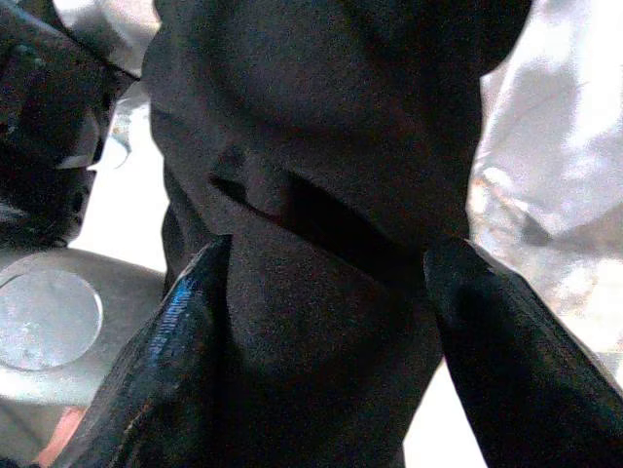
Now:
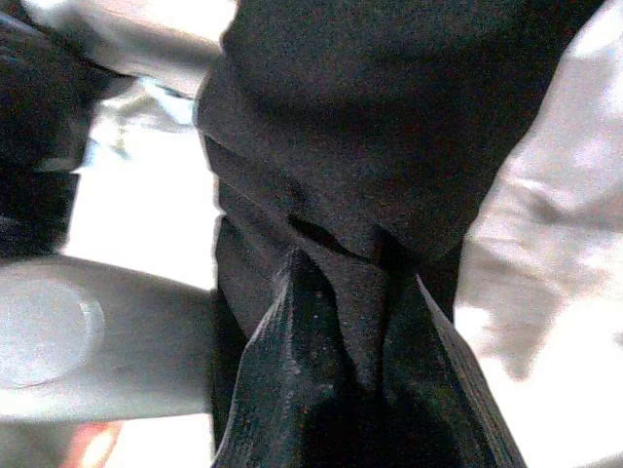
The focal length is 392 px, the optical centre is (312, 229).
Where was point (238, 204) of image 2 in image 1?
on the gripper
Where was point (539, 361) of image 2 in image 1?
hidden
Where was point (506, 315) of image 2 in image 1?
hidden
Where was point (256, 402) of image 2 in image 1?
on the gripper
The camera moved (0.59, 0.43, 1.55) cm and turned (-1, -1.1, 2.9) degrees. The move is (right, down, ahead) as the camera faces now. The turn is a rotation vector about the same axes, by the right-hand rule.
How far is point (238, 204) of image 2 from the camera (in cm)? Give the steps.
In image 1: it moves with the camera, so can't triangulate
Estimated depth ≈ 10.9 cm
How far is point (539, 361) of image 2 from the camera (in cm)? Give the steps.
In image 1: hidden, so can't triangulate
Estimated depth ≈ 67.4 cm
